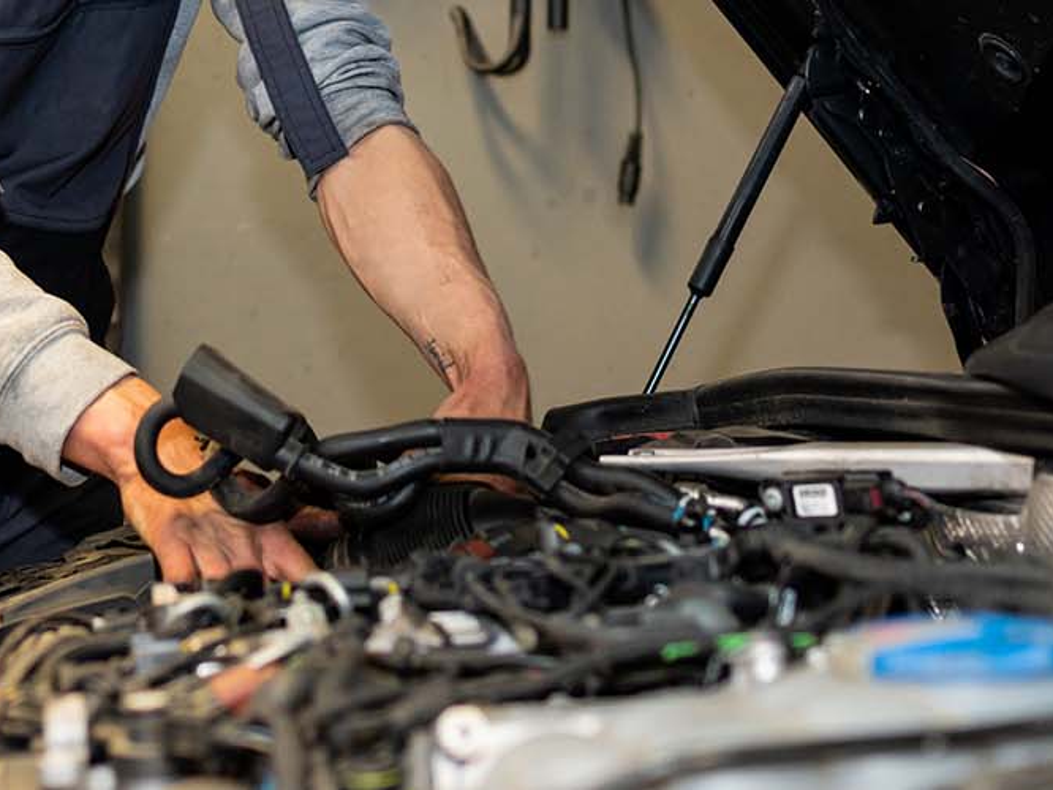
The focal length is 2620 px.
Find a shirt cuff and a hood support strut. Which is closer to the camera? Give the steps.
Shirt cuff: pixel (56, 398), depth ≈ 196.1 cm
Hood support strut: pixel (735, 215), depth ≈ 223.4 cm
Comparison: 196.1 < 223.4
Closer to the camera: shirt cuff
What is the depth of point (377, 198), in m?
2.43
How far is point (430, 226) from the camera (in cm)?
240.9
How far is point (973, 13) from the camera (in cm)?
206.7
